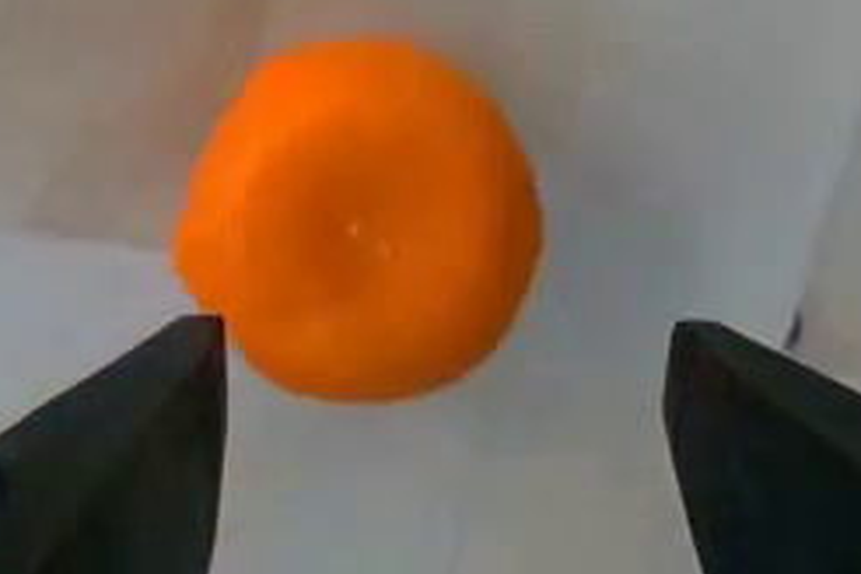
* **width (the small orange fruit):** 44mm
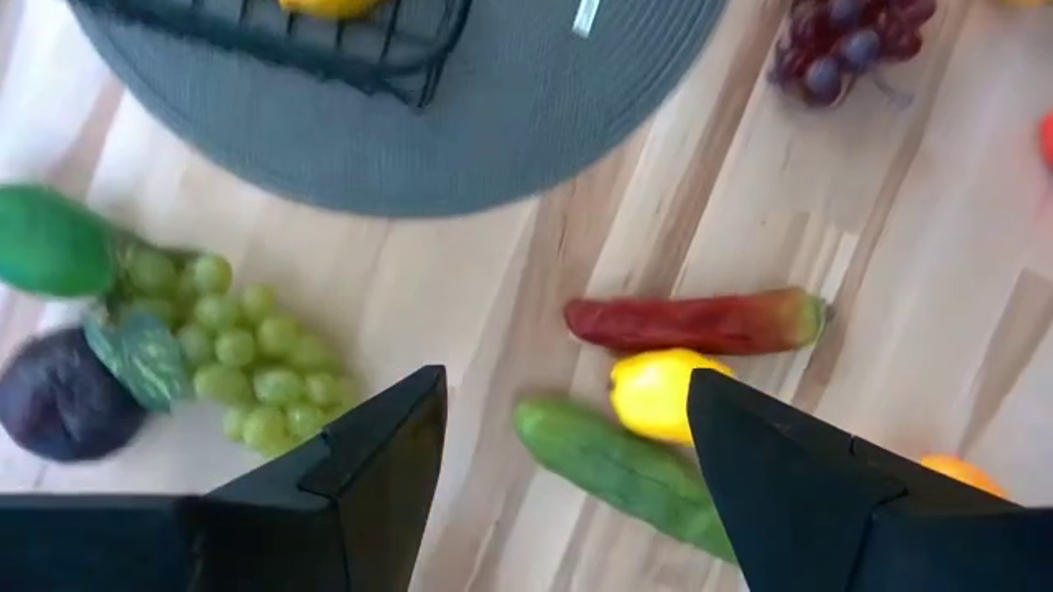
* **width (the dark red pepper):** 27mm
